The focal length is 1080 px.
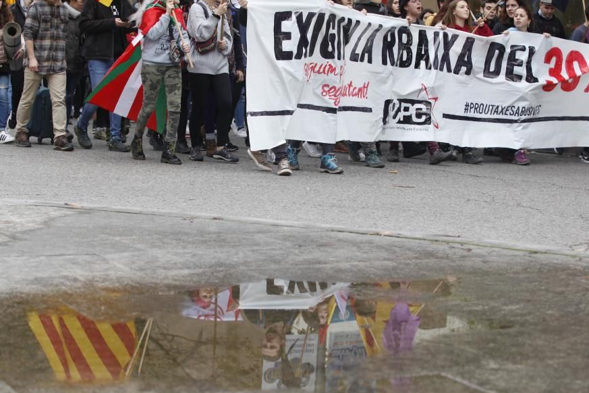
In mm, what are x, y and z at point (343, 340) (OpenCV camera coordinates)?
(208, 617, 4601)

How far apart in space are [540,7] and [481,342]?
10.7m

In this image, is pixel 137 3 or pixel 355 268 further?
pixel 137 3

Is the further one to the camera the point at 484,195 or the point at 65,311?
the point at 484,195

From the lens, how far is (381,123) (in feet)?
39.2

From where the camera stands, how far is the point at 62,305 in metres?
4.99

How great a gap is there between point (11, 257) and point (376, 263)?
2084 millimetres

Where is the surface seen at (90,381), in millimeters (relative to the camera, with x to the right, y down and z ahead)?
(-741, 673, 3902)

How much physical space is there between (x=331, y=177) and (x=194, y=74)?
1.82m

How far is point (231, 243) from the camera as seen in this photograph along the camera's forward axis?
22.1ft

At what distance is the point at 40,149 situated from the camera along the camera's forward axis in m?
12.2

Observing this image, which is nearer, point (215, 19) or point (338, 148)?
point (215, 19)

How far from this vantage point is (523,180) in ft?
36.6

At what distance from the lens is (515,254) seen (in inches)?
264

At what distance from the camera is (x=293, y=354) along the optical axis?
435cm

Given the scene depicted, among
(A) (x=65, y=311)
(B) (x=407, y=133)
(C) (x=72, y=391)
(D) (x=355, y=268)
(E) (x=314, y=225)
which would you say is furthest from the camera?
(B) (x=407, y=133)

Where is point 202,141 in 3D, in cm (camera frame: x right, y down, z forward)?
(-103, -62, 1198)

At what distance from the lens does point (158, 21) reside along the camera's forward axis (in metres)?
10.7

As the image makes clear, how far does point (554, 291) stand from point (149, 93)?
6150mm

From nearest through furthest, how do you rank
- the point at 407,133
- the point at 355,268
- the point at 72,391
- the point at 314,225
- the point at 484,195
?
the point at 72,391, the point at 355,268, the point at 314,225, the point at 484,195, the point at 407,133

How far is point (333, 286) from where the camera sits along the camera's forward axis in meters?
5.65

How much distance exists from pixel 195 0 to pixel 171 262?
20.5ft

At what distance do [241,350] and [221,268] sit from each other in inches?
63.6
